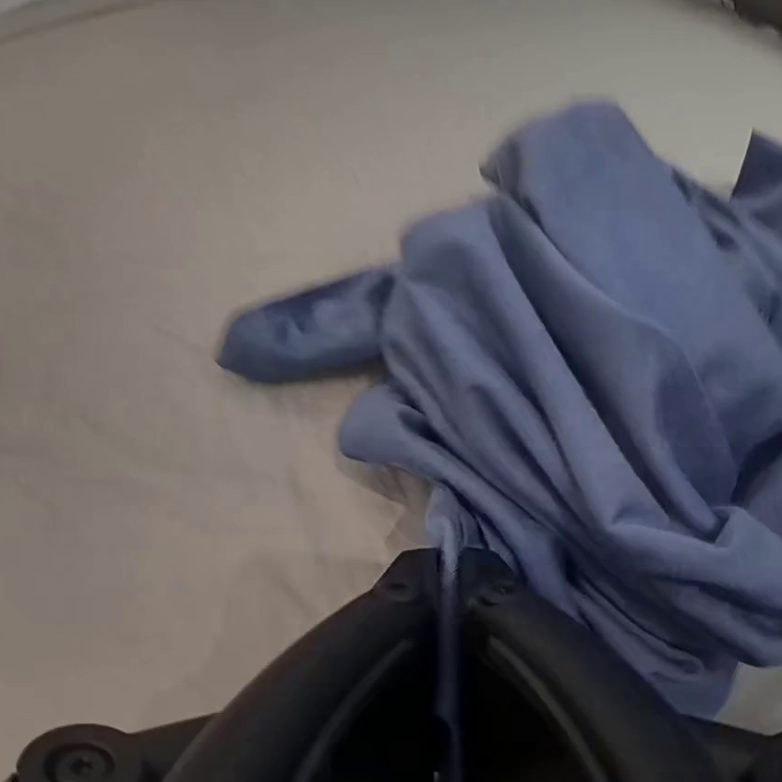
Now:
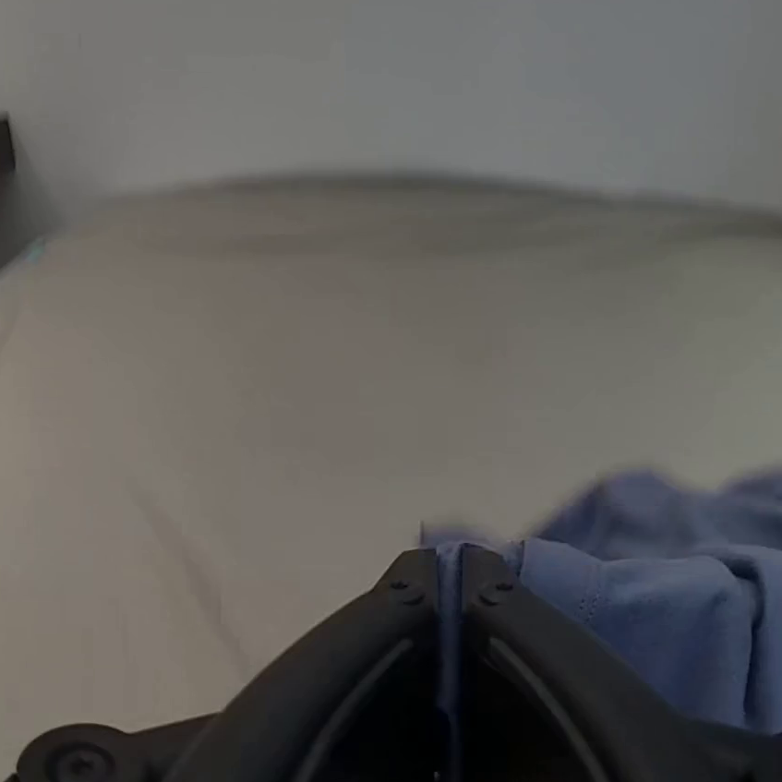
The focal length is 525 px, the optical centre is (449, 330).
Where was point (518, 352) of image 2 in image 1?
[282, 29]
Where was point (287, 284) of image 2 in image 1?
[97, 30]
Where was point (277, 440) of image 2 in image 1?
[47, 106]
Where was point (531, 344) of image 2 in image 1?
[297, 24]
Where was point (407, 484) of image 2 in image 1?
[139, 104]
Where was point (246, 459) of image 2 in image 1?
[18, 122]
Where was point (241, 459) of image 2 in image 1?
[15, 123]
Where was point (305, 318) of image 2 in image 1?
[102, 42]
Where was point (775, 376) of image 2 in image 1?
[554, 41]
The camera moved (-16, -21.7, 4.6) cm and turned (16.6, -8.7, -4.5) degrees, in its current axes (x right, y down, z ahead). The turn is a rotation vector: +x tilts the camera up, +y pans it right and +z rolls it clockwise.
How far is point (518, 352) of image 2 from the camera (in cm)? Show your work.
Match in image 1: (282, 29)
Lens distortion: too large to triangulate
Depth by eye ≈ 58.3 cm
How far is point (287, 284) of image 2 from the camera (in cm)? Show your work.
Match in image 1: (97, 30)
Lens distortion: too large to triangulate
Depth by eye ≈ 69.5 cm
